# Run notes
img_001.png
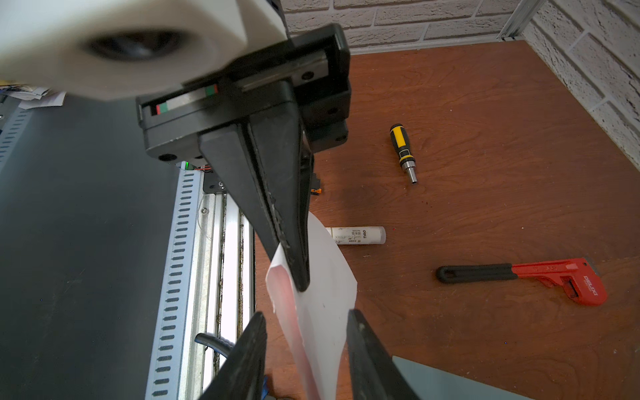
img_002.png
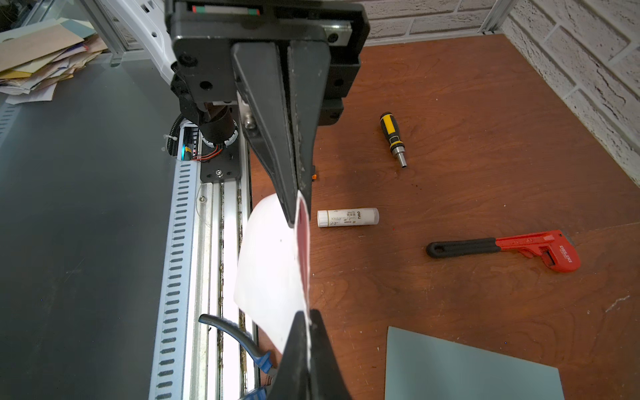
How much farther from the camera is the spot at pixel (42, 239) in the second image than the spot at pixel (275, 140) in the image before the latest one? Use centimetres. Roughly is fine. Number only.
26
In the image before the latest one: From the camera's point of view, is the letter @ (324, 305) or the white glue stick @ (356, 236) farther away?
white glue stick
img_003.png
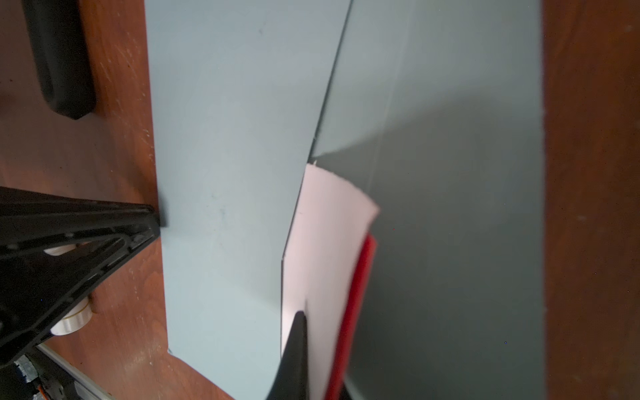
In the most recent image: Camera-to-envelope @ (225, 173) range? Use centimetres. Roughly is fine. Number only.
10
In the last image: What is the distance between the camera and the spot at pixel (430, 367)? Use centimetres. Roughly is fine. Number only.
9
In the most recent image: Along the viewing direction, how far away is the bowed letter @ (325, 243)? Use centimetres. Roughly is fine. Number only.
9
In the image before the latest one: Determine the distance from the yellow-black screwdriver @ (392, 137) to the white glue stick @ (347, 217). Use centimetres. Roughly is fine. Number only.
19
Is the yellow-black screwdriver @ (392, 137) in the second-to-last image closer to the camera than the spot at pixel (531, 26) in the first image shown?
Yes
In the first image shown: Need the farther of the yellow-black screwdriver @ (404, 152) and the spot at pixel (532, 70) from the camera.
spot at pixel (532, 70)
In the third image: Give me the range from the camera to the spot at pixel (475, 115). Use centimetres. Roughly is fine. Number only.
6
